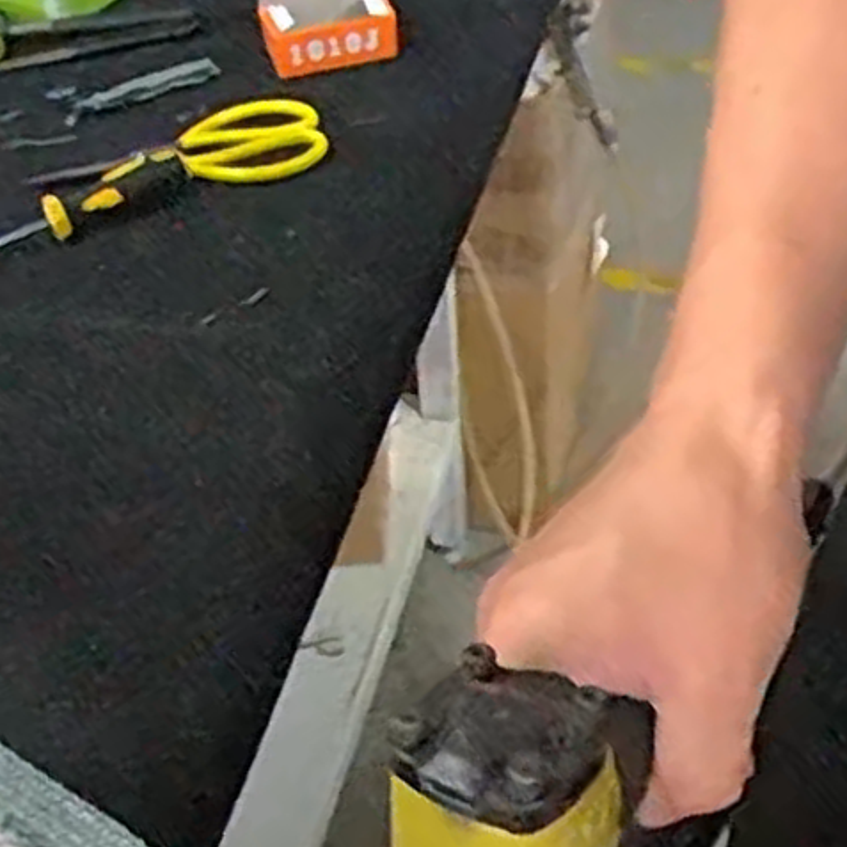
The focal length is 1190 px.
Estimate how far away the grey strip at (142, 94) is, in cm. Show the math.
Endpoints: (68, 113), (218, 67)
Actual size ≈ 13.1 cm
Apparent size = √((218 - 68)² + (113 - 67)²) = 157 px
Depth = focal length · actual size / apparent size = 1190 · 13.1 / 157 = 99.3 cm
